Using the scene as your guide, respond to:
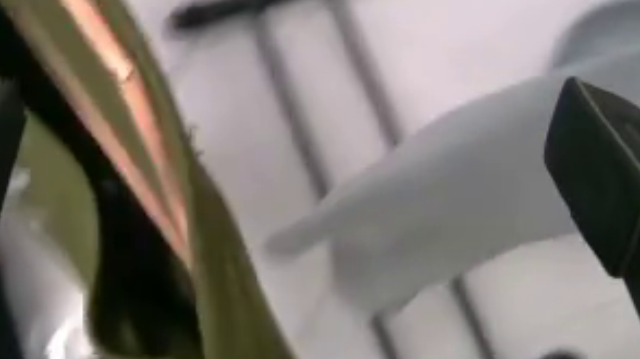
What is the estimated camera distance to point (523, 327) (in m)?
1.17

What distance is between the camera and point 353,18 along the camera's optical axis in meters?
1.22

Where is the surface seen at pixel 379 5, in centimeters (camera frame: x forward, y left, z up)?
(123.1, -10.4, 30.7)

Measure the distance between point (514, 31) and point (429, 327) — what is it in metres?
0.54

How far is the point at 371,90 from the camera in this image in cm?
119.4

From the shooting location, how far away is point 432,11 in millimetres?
1250

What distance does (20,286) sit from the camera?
2.554ft

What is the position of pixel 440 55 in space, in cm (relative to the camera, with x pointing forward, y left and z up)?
(123.7, -20.7, 21.8)

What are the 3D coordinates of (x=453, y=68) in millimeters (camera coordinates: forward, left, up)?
(1237, -229, 195)

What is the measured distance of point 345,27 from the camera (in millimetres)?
1207

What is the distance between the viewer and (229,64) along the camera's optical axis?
1148mm

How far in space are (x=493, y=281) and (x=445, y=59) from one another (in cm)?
37.8

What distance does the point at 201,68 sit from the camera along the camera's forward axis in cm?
113.5

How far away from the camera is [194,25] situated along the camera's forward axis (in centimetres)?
112.3
